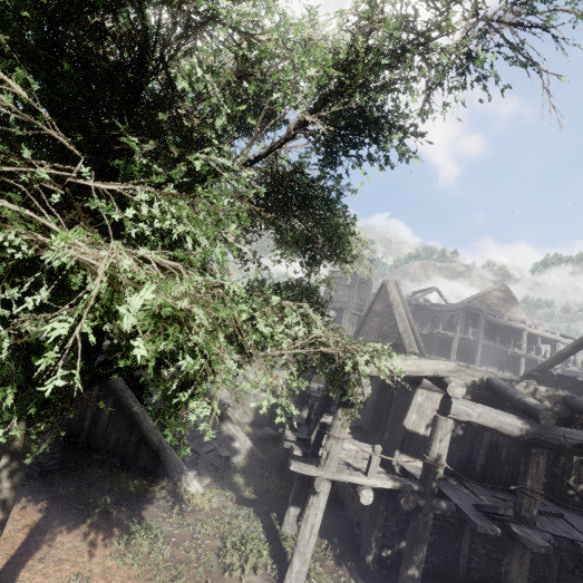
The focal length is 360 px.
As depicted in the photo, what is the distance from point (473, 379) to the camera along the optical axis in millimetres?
11243

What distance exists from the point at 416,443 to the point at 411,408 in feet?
3.17

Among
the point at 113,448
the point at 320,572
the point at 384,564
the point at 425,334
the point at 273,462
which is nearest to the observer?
the point at 320,572

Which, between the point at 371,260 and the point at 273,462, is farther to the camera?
the point at 371,260

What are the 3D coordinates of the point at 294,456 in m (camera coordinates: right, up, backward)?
(0.09, -7.79, -17.21)

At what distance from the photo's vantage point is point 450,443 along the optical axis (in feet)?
35.9

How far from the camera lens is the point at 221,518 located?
10739 millimetres

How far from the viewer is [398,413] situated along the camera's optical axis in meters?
10.9

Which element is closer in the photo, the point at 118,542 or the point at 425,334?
the point at 118,542

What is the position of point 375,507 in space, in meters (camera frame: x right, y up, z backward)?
(2.30, -6.06, -10.41)

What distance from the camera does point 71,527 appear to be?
882 centimetres

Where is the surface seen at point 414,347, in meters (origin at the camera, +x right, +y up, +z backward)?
(3.93, -1.80, -11.90)

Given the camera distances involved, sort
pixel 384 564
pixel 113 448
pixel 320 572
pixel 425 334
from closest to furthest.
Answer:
pixel 320 572 → pixel 384 564 → pixel 113 448 → pixel 425 334

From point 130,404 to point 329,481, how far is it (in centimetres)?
834

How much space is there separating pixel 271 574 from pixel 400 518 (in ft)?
12.8

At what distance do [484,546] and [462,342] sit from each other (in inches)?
950

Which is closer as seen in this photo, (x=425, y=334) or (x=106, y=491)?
(x=106, y=491)

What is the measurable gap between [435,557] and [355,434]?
3.80m

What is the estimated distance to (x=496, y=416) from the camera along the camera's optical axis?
8.89m

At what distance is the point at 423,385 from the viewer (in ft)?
36.3

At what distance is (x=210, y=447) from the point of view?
1444cm

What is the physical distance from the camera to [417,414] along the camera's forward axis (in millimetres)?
11001

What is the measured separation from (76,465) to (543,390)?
15.2m
